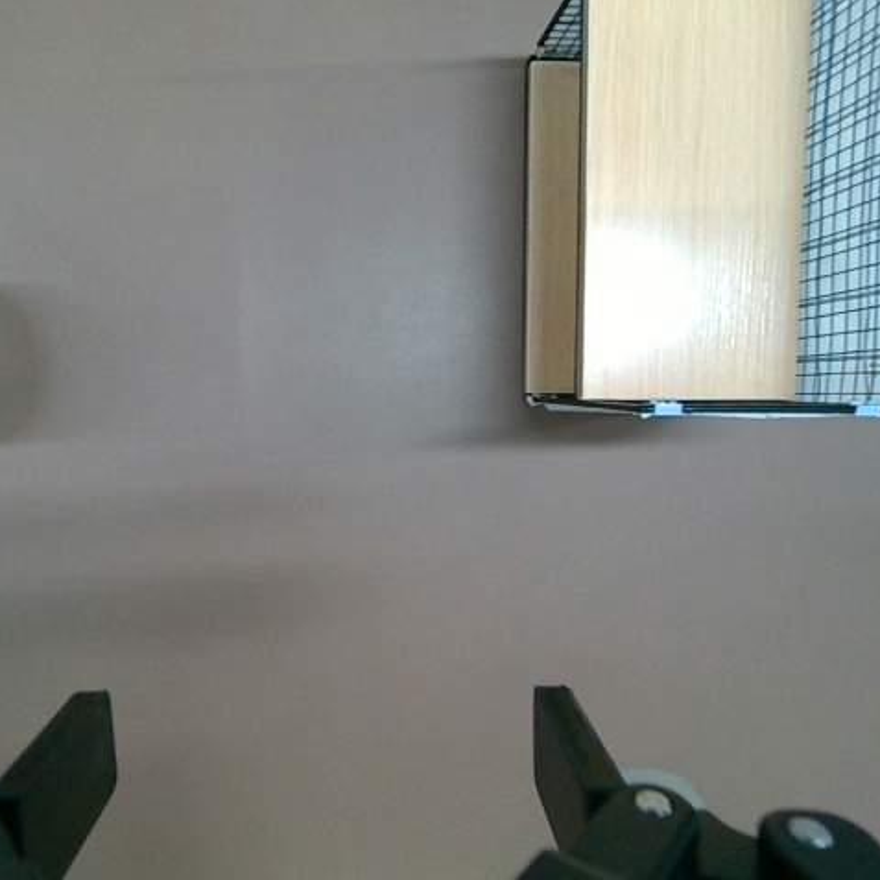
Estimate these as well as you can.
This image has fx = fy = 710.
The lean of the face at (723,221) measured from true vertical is 89 degrees.
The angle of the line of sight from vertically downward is 10 degrees.
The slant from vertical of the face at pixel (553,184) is 76 degrees.
